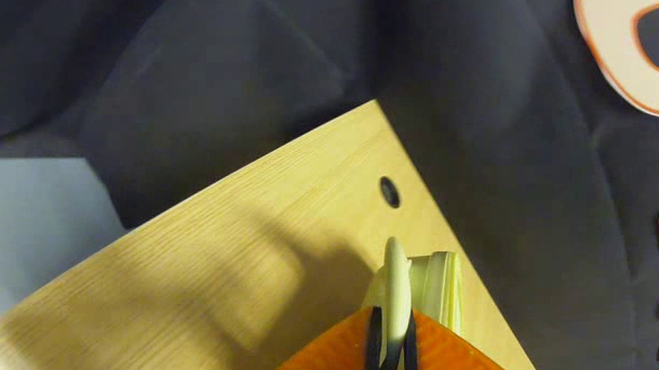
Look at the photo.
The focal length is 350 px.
the point at (349, 44)/the point at (572, 36) closer to camera: The point at (572, 36)
the point at (124, 207)/the point at (534, 206) closer to camera: The point at (534, 206)
the point at (147, 119)/the point at (614, 196) closer to camera: The point at (614, 196)
